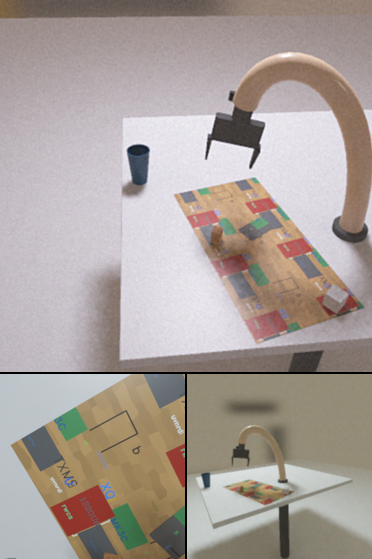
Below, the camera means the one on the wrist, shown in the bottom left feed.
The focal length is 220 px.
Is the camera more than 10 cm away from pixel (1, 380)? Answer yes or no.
yes

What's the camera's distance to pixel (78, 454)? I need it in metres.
0.296 m, roughly.

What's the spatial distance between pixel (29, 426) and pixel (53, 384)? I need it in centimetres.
Best guess: 6.4 cm.

